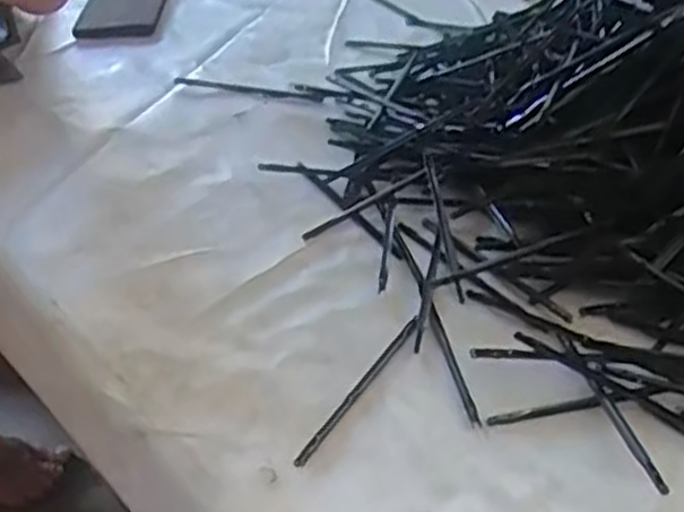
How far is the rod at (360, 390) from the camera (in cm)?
48.8
